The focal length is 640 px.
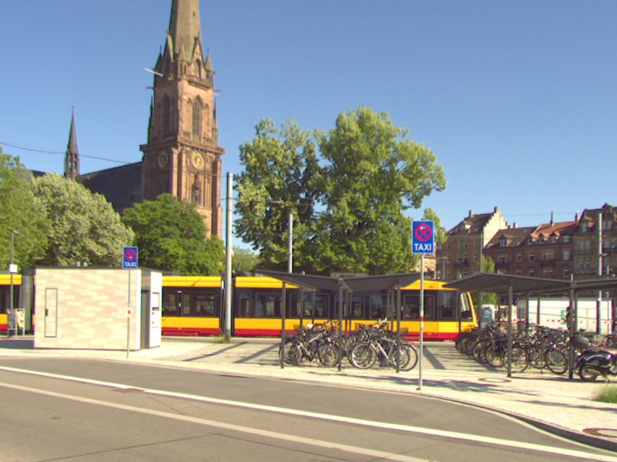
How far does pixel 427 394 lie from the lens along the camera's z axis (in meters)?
11.6

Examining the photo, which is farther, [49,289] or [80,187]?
[80,187]

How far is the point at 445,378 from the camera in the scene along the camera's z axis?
51.0 feet

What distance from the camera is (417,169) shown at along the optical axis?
197ft

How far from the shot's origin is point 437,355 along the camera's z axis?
22404mm

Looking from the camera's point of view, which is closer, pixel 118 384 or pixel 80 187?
pixel 118 384

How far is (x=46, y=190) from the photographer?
7221cm

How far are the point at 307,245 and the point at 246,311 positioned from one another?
28.6 m

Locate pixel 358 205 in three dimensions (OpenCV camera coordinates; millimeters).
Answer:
(4478, -2233, 59083)

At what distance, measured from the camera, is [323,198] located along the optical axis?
217ft

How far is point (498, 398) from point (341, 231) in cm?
5288

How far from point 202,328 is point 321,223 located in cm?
2709

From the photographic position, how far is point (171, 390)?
474 inches

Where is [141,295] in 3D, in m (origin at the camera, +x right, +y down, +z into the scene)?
(-6.02, 2.27, 22.94)

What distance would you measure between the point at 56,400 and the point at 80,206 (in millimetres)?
65475

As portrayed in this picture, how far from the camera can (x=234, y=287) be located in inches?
1309

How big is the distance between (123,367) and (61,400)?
20.6 feet

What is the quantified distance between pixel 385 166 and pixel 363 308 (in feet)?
107

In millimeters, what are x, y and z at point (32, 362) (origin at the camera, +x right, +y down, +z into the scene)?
(-7973, 3678, 18141)

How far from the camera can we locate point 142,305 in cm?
2317

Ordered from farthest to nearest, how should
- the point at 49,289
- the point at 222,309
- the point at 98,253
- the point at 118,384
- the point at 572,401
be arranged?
the point at 98,253, the point at 222,309, the point at 49,289, the point at 118,384, the point at 572,401

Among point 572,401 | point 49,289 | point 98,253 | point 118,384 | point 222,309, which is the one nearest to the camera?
point 572,401

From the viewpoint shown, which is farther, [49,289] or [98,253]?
[98,253]
